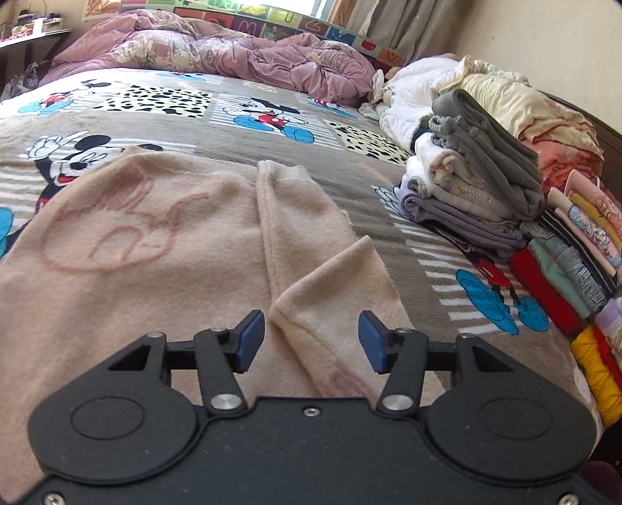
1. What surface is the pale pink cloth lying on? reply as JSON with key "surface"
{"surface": "bed with a grey cartoon-print cover"}
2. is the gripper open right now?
Yes, the jaws are apart.
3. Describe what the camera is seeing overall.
A black gripper with blue-tipped jaws is in front of a partly folded pale pink cloth on a bed with a cartoon-print cover. Stacks of folded clothes and fabrics in many colours sit to the right. Rumpled pink bedding lies at the back, with curtains and a bright window behind it.
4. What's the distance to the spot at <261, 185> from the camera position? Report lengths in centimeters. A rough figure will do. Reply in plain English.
Approximately 33 cm.
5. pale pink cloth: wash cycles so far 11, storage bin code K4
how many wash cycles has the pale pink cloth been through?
The pale pink cloth has been through 11 wash cycles.
